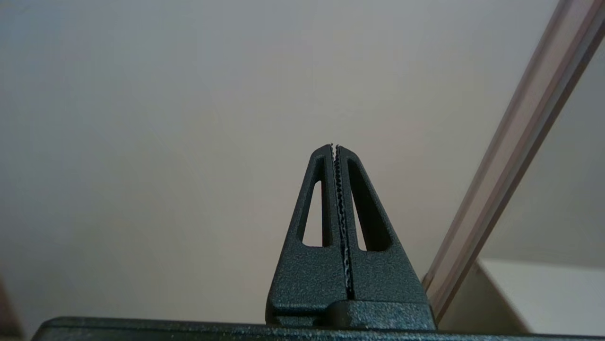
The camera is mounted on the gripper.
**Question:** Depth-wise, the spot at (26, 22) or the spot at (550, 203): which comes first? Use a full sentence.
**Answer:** In this photo, of the spot at (26, 22) and the spot at (550, 203), the one closer to the camera is the spot at (26, 22).

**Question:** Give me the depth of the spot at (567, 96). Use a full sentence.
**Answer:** In camera coordinates, the spot at (567, 96) has a depth of 473 mm.

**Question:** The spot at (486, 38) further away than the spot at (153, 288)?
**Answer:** no

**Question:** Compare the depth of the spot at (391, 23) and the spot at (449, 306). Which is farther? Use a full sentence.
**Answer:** Between the spot at (391, 23) and the spot at (449, 306), the object deeper in the scene is the spot at (449, 306).

